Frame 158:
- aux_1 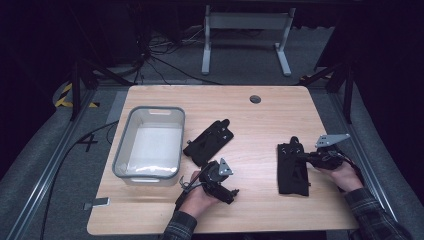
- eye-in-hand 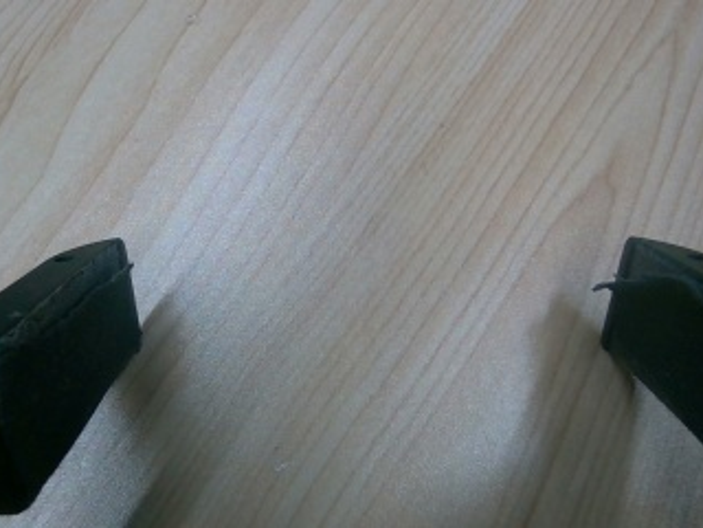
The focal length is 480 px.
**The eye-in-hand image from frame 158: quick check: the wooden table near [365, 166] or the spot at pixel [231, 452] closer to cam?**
the spot at pixel [231, 452]

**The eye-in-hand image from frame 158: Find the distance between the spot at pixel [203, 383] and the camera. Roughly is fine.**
roughly 4 in

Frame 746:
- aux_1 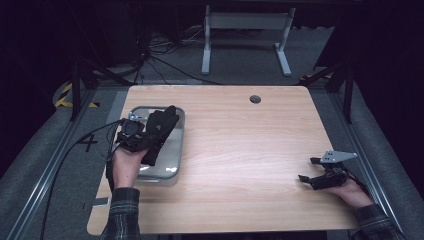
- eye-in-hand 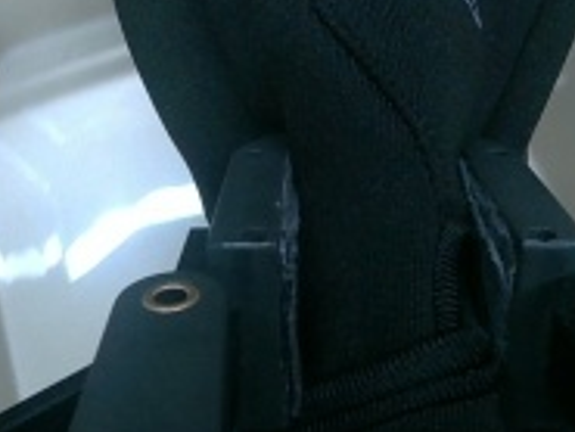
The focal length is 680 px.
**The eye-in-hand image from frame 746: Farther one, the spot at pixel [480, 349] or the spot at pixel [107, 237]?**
the spot at pixel [107, 237]

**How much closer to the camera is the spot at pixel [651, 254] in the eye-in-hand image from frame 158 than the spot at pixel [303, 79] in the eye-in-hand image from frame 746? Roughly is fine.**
1 in

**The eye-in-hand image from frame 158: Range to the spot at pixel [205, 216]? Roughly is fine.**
roughly 4 in

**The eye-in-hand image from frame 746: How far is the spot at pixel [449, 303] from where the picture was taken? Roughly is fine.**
roughly 4 in

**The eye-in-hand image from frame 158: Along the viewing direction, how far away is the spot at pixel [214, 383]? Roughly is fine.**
roughly 4 in

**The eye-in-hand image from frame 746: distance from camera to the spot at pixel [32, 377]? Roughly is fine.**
roughly 9 in

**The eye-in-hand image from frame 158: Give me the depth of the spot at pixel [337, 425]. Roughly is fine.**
roughly 4 in

